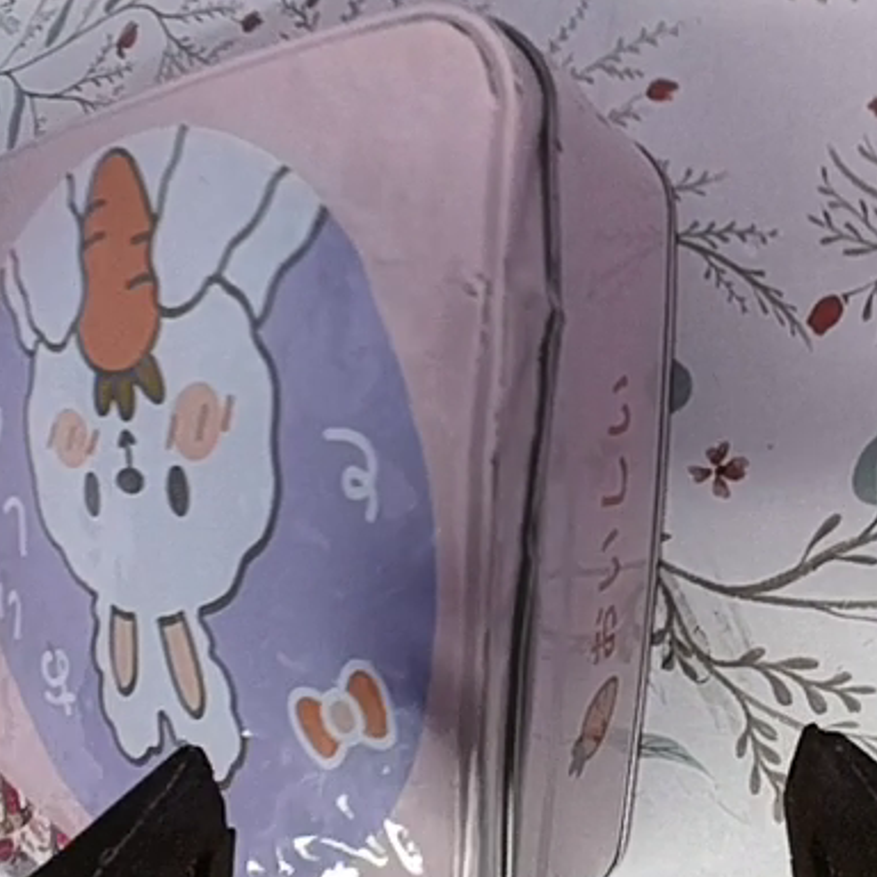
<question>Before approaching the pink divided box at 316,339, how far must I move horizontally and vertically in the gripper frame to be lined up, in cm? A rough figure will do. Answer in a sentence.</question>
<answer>Go 3 centimeters to the left and 4 centimeters up.</answer>
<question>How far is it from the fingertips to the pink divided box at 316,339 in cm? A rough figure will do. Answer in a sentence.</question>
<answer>It's 7 centimeters.</answer>
